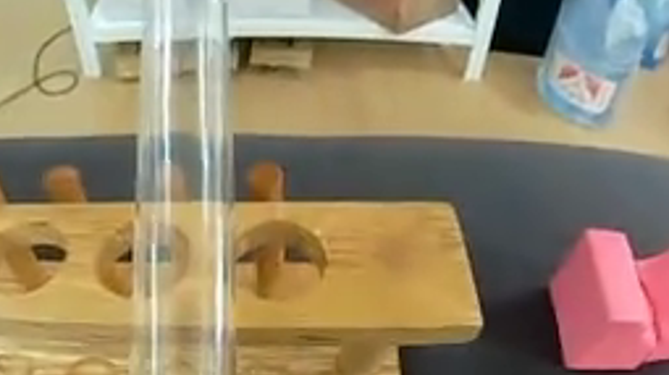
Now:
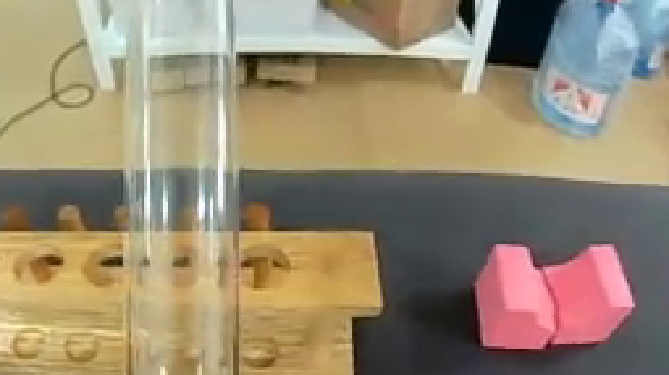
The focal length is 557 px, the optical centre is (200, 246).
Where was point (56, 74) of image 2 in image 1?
[39, 61]
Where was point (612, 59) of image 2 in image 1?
[621, 46]
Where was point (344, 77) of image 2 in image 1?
[342, 62]
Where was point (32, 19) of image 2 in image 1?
[16, 7]
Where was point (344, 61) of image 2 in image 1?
[343, 46]
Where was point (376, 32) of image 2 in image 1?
[376, 16]
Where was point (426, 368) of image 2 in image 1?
out of view
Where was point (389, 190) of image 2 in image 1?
[431, 161]
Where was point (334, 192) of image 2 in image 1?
[361, 163]
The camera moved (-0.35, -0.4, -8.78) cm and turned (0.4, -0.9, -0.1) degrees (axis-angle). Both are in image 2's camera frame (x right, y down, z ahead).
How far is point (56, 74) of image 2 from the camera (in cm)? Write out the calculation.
Match in image 1: (39, 61)
Lens distortion: too large to triangulate
Depth by eye ≈ 181.0 cm
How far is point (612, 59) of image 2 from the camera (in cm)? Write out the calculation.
Match in image 1: (621, 46)
Lens distortion: too large to triangulate
Depth by eye ≈ 115.6 cm
